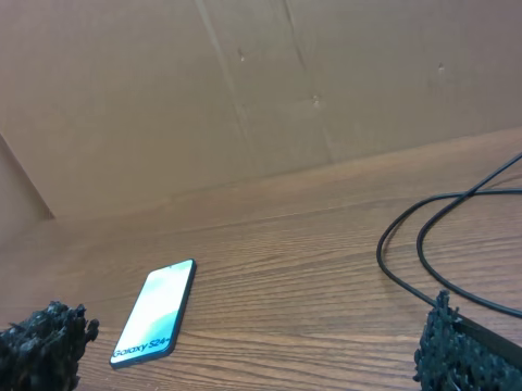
How much left-right adjustment before the fingers are lined up with the phone near <146, 343>?
1. 12.0 centimeters to the left 2. 12.0 centimeters to the right
Answer: 1
How far away along the pointing direction is the phone near <146, 343> from the gripper fingertips?
1. 20.7 centimeters 2. 32.0 centimeters 3. 13.4 centimeters
Answer: 1
In the hand cam, gripper up or down to aim squarely at the phone near <146, 343>?
1. up 2. down
Answer: 2
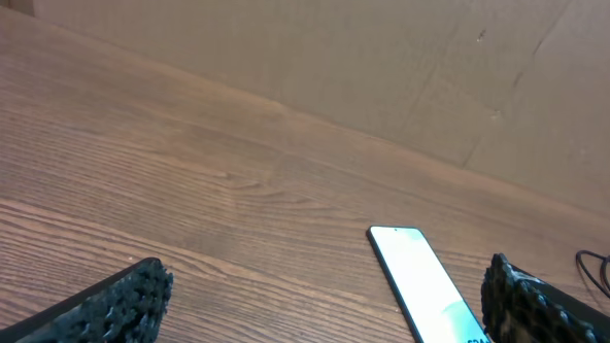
How much left-right adjustment before the fingers are lined up with the phone near <440, 317>?
1. 10.4 centimeters to the left 2. 10.4 centimeters to the right
Answer: 2
How far away along the pointing direction is the phone near <440, 317> from the gripper fingertips?
1. 6.8 centimeters 2. 14.4 centimeters
Answer: 2
In the hand cam, gripper up or down to aim squarely at the phone near <440, 317>?
1. up 2. down
Answer: 2
